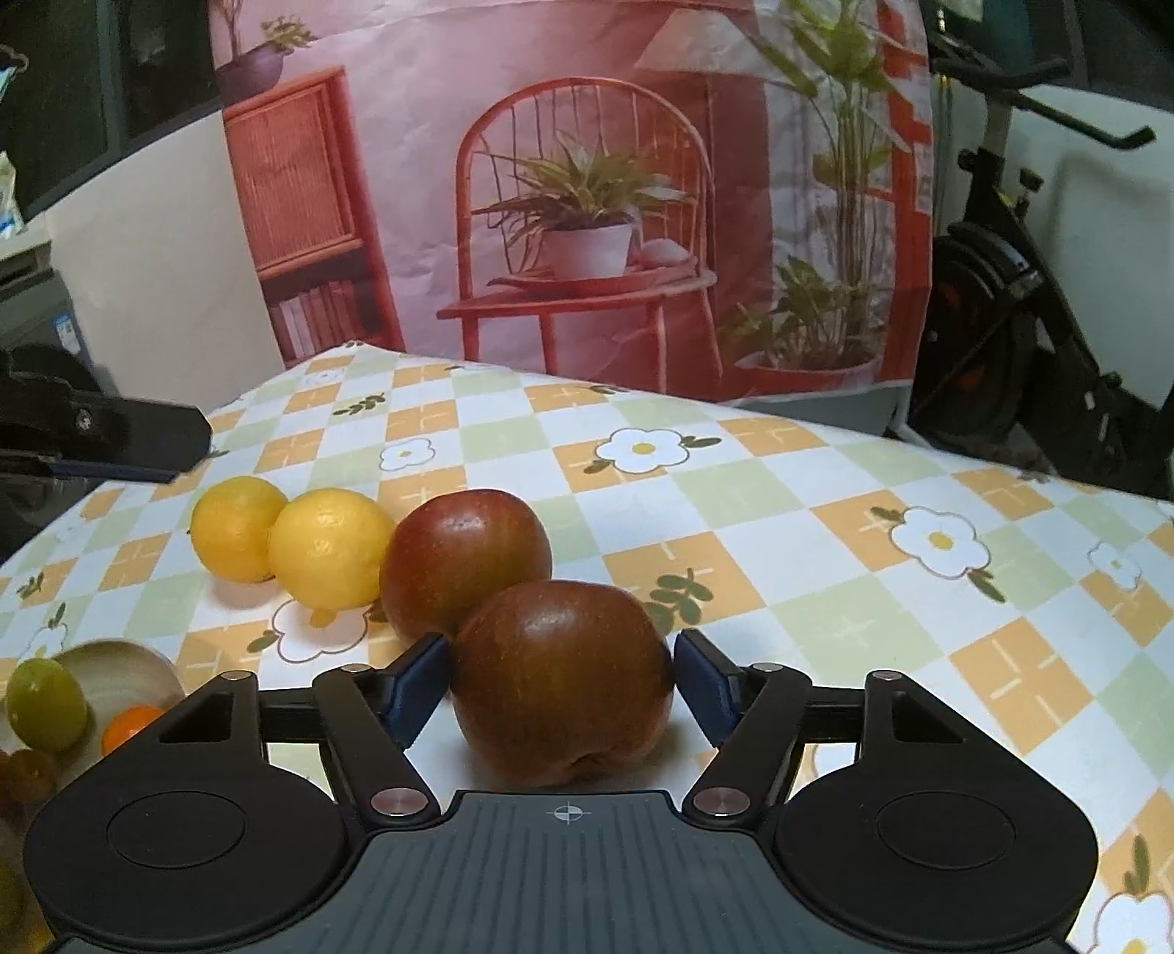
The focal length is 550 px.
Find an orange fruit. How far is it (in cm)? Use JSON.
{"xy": [136, 713], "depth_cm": 14.8}
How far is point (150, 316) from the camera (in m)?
0.93
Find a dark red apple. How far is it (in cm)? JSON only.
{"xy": [560, 667], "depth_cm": 12.2}
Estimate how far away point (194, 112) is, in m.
0.74
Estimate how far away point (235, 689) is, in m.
0.08
